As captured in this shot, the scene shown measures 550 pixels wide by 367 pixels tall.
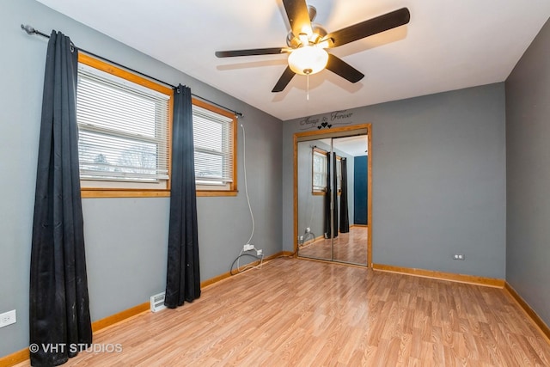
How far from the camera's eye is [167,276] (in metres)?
2.71

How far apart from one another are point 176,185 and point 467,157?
370cm

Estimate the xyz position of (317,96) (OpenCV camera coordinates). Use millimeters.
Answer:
(617, -1258, 3766)

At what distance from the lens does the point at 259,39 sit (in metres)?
2.38

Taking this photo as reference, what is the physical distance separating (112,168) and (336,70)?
218 centimetres

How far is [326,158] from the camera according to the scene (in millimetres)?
4941

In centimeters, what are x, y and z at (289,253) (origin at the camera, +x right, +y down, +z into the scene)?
(27, 132, 487)

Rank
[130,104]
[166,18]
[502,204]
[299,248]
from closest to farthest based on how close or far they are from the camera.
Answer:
[166,18]
[130,104]
[502,204]
[299,248]

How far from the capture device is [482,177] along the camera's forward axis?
3383 mm

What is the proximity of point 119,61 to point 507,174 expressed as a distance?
177 inches

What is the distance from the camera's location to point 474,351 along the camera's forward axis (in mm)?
1948

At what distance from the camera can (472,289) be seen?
10.5 ft

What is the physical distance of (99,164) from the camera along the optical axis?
2277 millimetres

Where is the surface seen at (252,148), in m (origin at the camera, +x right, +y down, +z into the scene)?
(-0.36, -0.56, 4.15)

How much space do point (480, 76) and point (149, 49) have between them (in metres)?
3.74

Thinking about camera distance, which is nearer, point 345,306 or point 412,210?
point 345,306

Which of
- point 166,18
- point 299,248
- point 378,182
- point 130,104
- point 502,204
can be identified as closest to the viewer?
point 166,18

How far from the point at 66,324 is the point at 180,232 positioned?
1.11 metres

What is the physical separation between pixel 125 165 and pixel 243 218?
1883 millimetres

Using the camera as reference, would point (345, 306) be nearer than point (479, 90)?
Yes

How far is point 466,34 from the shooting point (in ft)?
7.53

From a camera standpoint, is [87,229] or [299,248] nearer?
[87,229]

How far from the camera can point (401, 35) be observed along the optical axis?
230cm
